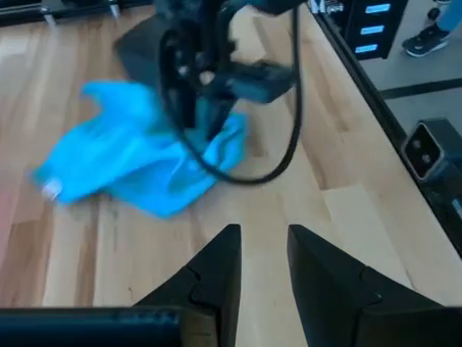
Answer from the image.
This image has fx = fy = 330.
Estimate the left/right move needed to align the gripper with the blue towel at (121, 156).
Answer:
left: 123 millimeters
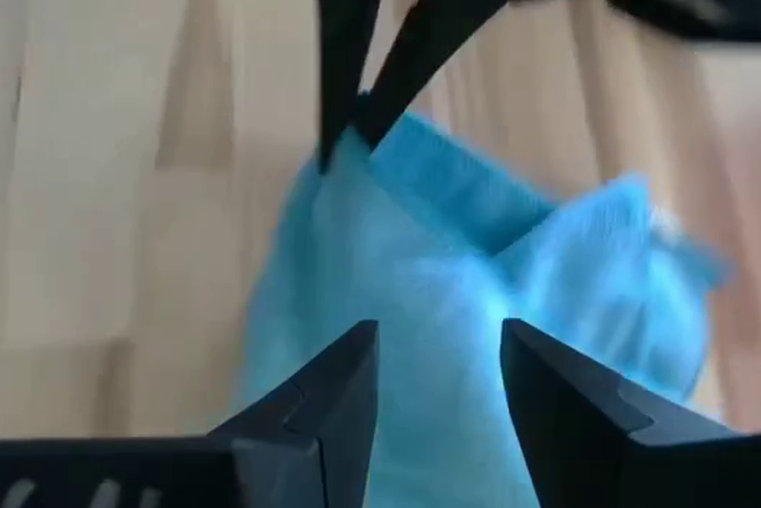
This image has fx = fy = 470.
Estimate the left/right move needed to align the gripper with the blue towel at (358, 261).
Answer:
left: 27 millimeters
